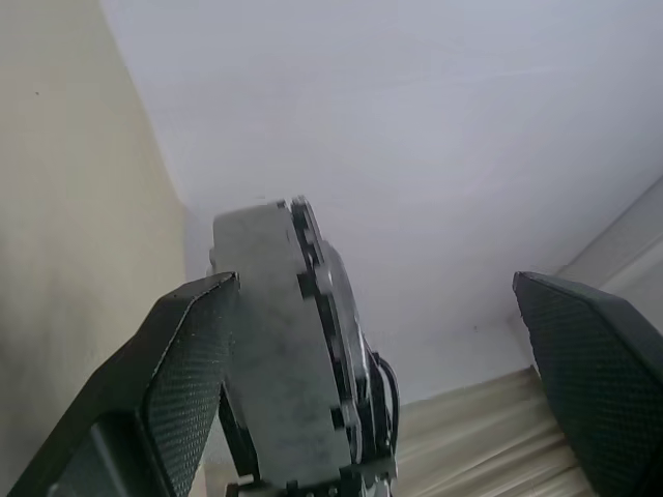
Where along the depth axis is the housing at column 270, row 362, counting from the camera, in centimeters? 10.5
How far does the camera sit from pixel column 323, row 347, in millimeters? 104
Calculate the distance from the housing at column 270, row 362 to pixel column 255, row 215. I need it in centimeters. 4.4
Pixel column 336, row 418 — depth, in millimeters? 109
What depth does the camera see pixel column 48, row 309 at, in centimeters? 22.2
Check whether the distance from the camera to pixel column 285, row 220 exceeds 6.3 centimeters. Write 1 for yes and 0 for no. 1
